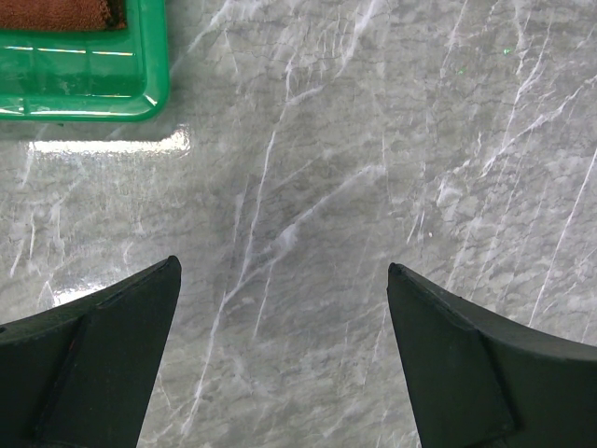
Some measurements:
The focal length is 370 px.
The Euclidean distance from the gripper fingertips to the rust-brown towel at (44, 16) is 196 millimeters.
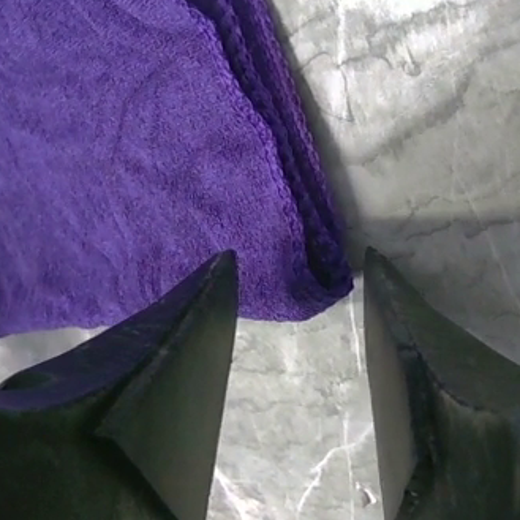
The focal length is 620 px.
The Euclidean distance from the gripper fingertips to the purple towel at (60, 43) is 101 millimeters.
